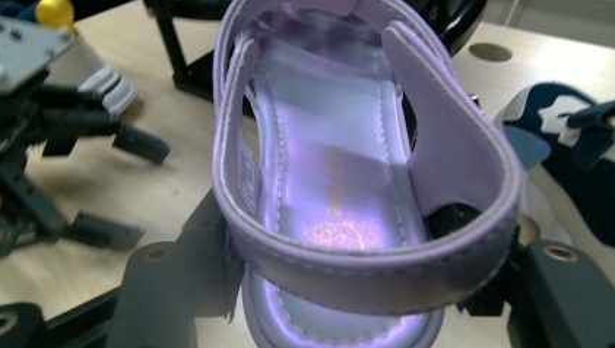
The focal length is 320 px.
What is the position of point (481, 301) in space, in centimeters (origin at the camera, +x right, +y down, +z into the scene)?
(4.0, 2.9, 7.2)

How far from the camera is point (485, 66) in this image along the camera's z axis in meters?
0.363

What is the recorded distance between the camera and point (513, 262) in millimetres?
69

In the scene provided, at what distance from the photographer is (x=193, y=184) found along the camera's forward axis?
254mm

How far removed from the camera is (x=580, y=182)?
0.549 feet

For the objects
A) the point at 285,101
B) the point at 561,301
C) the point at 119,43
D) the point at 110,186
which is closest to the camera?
the point at 561,301

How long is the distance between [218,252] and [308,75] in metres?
0.095

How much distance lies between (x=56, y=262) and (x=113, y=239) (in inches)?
2.17

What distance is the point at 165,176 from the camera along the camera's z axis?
10.30 inches

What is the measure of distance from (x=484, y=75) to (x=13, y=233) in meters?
0.421

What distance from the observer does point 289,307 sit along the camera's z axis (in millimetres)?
80

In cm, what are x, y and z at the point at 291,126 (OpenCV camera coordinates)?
(-0.6, -1.9, 12.7)

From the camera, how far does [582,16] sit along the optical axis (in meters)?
1.529

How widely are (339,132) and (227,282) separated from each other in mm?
73

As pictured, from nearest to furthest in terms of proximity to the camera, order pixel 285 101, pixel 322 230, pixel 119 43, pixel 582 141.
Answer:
pixel 322 230
pixel 285 101
pixel 582 141
pixel 119 43

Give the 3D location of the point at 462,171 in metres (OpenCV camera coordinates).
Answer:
(0.039, -0.001, 0.080)

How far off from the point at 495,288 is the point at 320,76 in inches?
4.09

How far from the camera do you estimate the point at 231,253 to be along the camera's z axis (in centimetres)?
7.5

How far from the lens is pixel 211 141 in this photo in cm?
29.0

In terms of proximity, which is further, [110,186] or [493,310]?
[110,186]

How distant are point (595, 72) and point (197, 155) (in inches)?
17.00

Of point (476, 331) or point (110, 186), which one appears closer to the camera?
point (476, 331)

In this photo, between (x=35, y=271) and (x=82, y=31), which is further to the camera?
(x=82, y=31)
